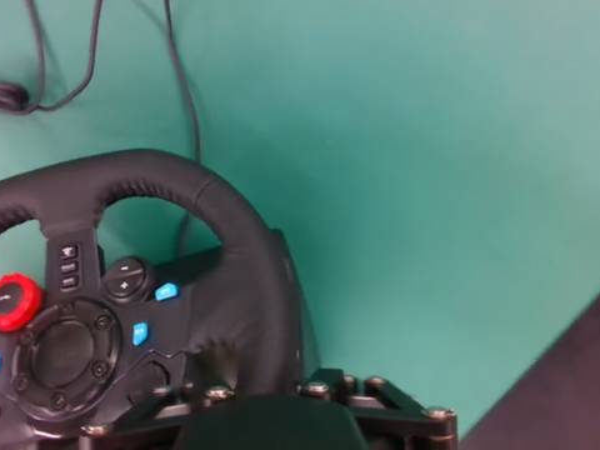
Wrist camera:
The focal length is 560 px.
Estimate how far from the lens the surface at <573, 391> is. A rough figure will do. Tell me briefly.
21 inches.

Distance between the surface at <315, 36> and the surface at <483, 223> please
A rough figure will do. Tell me briefly.
Around 8 inches, point to point.

Does the surface at <338, 296> appear deeper in the image than the surface at <60, 323>?
Yes.

I want to know how far the surface at <315, 36> is from the camera. A rough figure will do. Answer in a sentence.
It's about 17 inches away.

